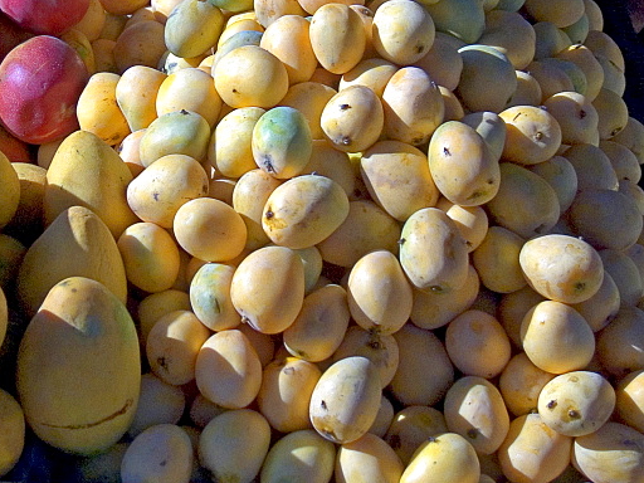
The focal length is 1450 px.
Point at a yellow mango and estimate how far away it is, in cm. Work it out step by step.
Location: (82, 357)
Edge pixels: (77, 453), (81, 277)
Size in pixels = sqrt((81 - 77)^2 + (453 - 277)^2) = 176 px
Physical size ≈ 12.1 cm
Depth = focal length * physical size / size in pixels = 1450 * 12.1 / 176 = 99.7 cm
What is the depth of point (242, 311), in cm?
103.6
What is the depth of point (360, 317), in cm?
104.8
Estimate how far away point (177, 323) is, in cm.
105.6
